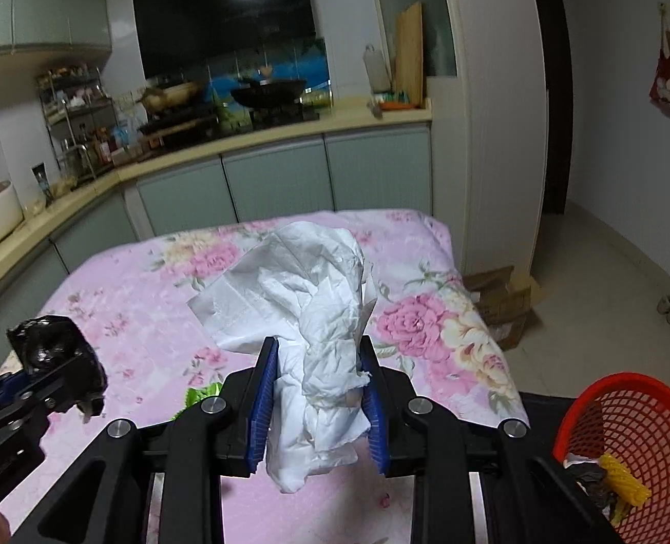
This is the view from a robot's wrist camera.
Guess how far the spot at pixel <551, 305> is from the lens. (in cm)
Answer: 115.4
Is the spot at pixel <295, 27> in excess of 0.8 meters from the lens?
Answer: yes
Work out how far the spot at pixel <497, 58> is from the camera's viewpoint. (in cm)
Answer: 63.7
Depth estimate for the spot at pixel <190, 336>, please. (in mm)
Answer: 305
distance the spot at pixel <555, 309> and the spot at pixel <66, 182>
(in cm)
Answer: 214.9
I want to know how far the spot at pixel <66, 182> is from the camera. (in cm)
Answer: 91.7
